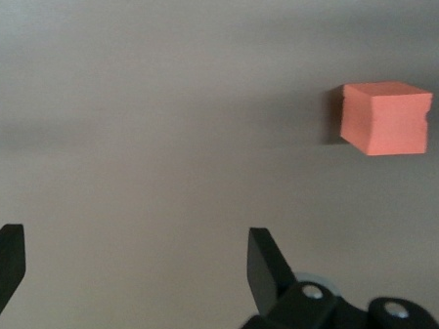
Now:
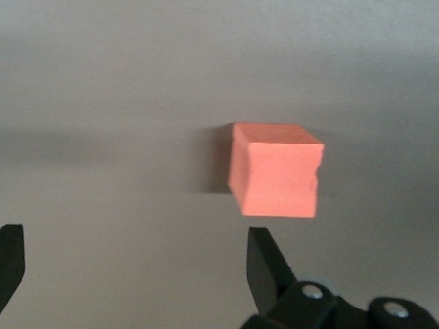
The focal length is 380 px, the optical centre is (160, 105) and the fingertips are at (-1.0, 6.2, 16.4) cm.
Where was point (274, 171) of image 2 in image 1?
[389, 119]
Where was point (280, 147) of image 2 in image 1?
[393, 99]
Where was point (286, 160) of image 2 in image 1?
[399, 109]
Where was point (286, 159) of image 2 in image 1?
[399, 108]
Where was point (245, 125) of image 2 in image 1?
[355, 85]
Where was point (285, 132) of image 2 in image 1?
[393, 87]
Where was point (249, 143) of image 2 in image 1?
[370, 98]
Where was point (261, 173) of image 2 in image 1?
[379, 121]
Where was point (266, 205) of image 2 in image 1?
[385, 146]
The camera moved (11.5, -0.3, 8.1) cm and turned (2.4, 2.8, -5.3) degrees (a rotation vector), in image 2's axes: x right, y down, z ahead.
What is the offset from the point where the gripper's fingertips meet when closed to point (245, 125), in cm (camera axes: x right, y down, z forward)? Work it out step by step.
Match in image 1: (355, 85)
Lens distortion: small
With the camera's turn undone = (355, 85) rotated by (-2.4, -2.8, 5.3) degrees = (332, 118)
Disparity in x = 332 − 245 = 87 px
Pixels from centre = 332 − 160 = 172 px
Depth = (focal length × move right − pixels from centre × move ahead) / disparity = (380 × 11.5 − 172 × 8.1) / 87 = (4370 − 1393.2) / 87 = 2976.8 / 87 = 34.2 cm
Right of the camera = (x − centre x) × depth / focal length = (245 − 160) × 34.2 / 380 = 7.7 cm
Down from the camera = (y − centre y) × depth / focal length = (125 − 105) × 34.2 / 380 = 1.8 cm
From the fingertips = (right, down, depth) − fingertips = (7.7, 1.8, 34.2) − (-1.0, 6.2, 16.4) = (8.7, -4.4, 17.8) cm
Is that point where the fingertips would close? no
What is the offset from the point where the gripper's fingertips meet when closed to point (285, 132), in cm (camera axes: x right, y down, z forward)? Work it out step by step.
Match in image 1: (393, 87)
Lens distortion: small
With the camera's turn undone = (393, 87) rotated by (-2.4, -2.8, 5.3) degrees = (368, 123)
Disparity in x = 368 − 285 = 83 px
Pixels from centre = 368 − 160 = 208 px
Depth = (focal length × move right − pixels from centre × move ahead) / disparity = (380 × 11.5 − 208 × 8.1) / 83 = (4370 − 1684.8) / 83 = 2685.2 / 83 = 32.4 cm
Right of the camera = (x − centre x) × depth / focal length = (285 − 160) × 32.4 / 380 = 10.7 cm
Down from the camera = (y − centre y) × depth / focal length = (132 − 105) × 32.4 / 380 = 2.3 cm
From the fingertips = (right, down, depth) − fingertips = (10.7, 2.3, 32.4) − (-1.0, 6.2, 16.4) = (11.7, -3.9, 16.0) cm
Is that point where the fingertips would close? no
